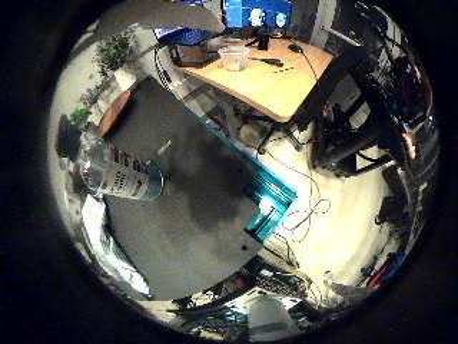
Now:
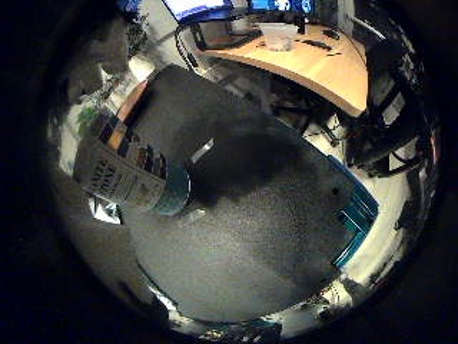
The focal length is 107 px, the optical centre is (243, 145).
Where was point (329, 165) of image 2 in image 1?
[238, 155]
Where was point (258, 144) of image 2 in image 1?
[195, 143]
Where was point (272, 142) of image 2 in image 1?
[203, 142]
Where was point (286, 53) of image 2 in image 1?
[238, 73]
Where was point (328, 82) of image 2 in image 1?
[262, 97]
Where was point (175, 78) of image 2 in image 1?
[151, 92]
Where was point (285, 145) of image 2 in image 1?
[210, 143]
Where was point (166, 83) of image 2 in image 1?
[143, 97]
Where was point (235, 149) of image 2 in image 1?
[182, 147]
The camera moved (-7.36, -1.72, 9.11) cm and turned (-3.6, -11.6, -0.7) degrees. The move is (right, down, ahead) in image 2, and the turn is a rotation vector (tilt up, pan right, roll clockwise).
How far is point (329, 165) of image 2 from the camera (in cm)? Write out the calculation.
Match in image 1: (238, 155)
Lens distortion: too large to triangulate
Estimated depth ~ 10.6 cm
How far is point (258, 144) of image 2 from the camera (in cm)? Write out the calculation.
Match in image 1: (195, 143)
Lens distortion: small
Without the rotation = (195, 143) rotated by (3.6, 11.6, 0.7) degrees = (219, 136)
Parallax in x = 219 - 258 = -39 px
Pixels from centre = 219 - 243 = -24 px
Depth = (focal length * move right - pixels from centre * move ahead) / parallax = (107 * (-7.36) - (-24) * 9.11) / (-39) = (-787.52 - (-218.64)) / (-39) = -568.88 / (-39) = 14.6 cm
